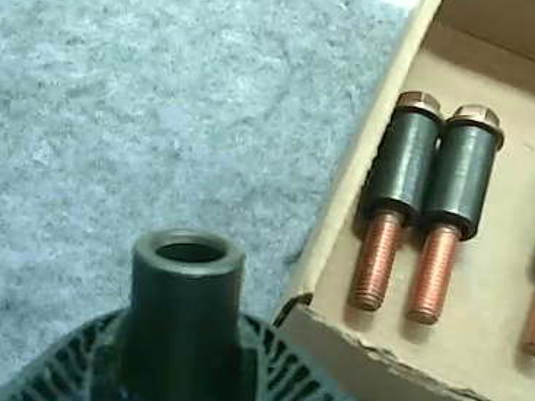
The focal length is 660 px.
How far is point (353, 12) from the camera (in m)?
0.256
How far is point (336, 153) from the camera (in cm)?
22.6
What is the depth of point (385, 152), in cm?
20.9
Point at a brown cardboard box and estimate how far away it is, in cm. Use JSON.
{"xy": [529, 28], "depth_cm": 24.1}
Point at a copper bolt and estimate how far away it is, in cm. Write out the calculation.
Position in the image: (378, 251)
Edges: (363, 309), (388, 212)
Apparent size = √((388 − 363)² + (309 − 212)²) = 100 px
True size ≈ 3.1 cm
Depth = focal length × true size / apparent size = 660 × 3.1 / 100 = 20.5 cm
